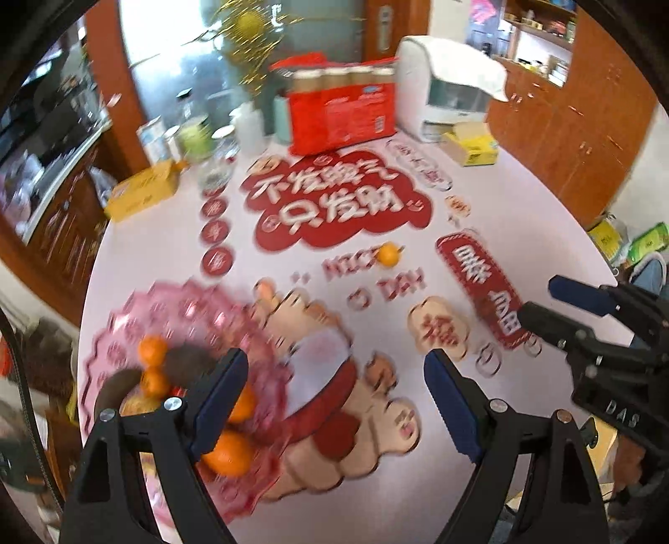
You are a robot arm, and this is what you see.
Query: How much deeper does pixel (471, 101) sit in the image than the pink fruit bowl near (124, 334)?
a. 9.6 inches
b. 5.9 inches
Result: a. 9.6 inches
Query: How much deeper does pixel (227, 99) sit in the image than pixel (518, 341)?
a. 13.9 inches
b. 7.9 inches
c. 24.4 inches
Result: b. 7.9 inches
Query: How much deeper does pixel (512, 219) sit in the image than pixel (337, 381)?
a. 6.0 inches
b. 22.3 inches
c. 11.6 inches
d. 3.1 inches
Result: a. 6.0 inches
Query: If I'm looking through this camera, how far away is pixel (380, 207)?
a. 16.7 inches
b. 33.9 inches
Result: a. 16.7 inches
